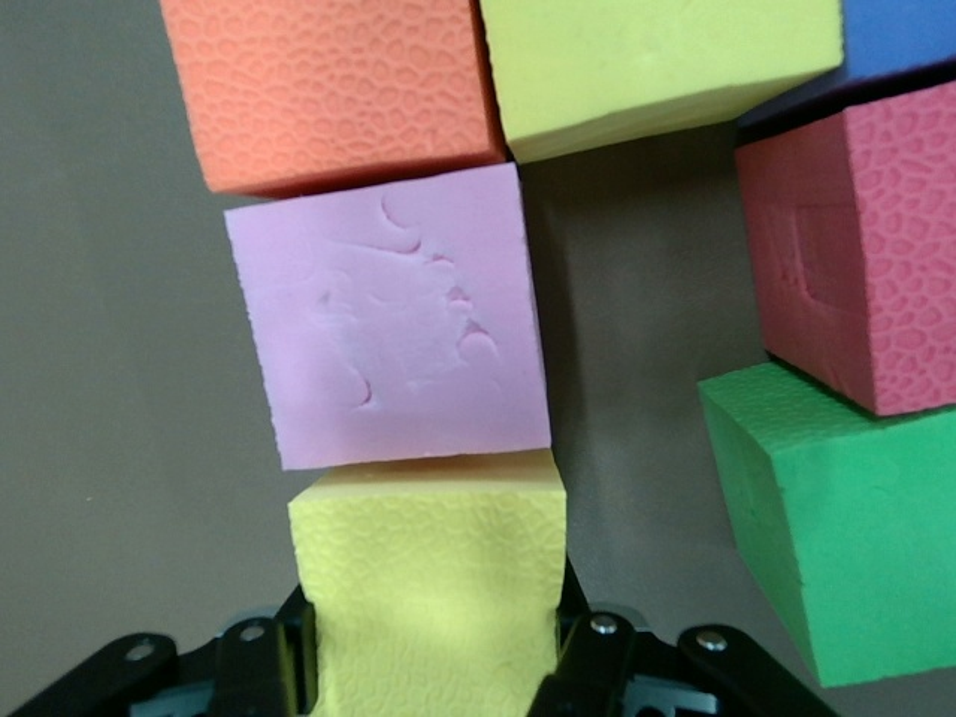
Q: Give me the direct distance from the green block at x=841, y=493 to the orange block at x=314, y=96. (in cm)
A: around 13.5 cm
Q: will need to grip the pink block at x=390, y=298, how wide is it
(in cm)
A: around 6.1 cm
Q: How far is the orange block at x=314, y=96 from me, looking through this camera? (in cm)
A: around 11.2 cm
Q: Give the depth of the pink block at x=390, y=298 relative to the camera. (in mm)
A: around 122 mm
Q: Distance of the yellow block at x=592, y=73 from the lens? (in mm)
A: around 108 mm
